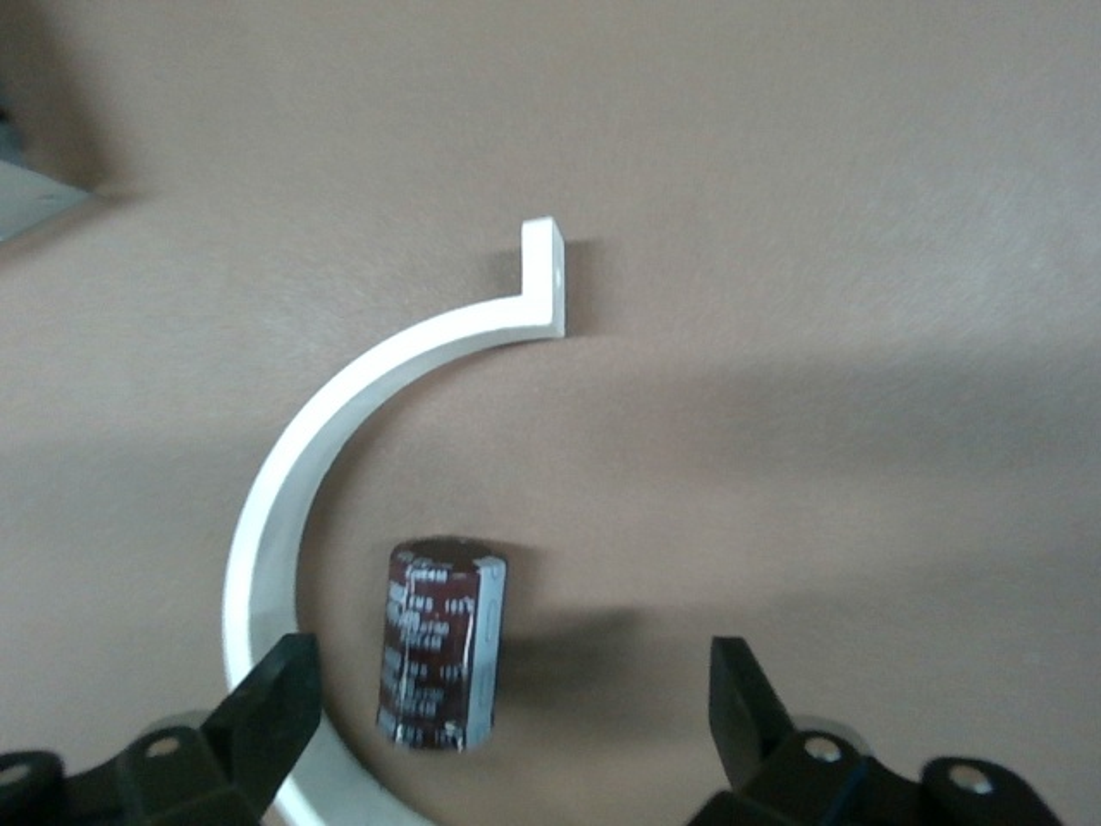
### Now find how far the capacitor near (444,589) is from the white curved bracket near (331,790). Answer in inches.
2.9in

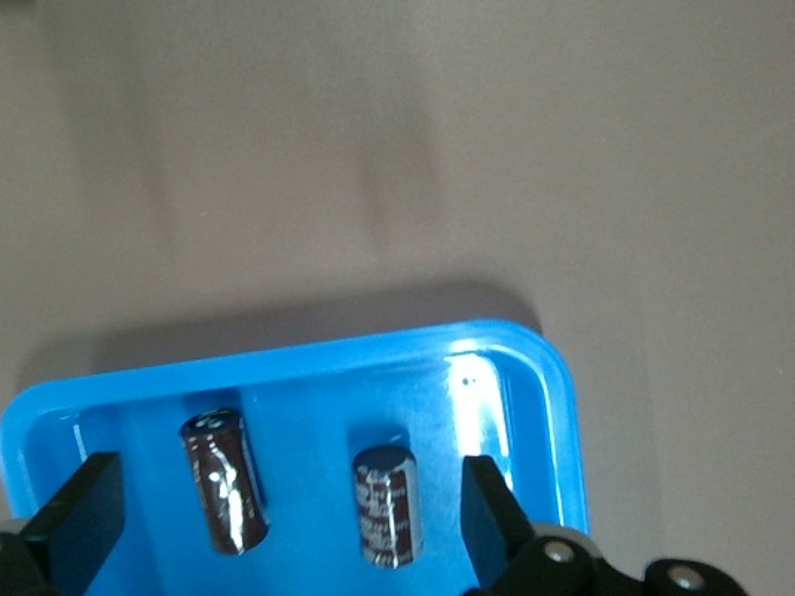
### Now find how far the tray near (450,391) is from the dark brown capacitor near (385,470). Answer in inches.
1.9in

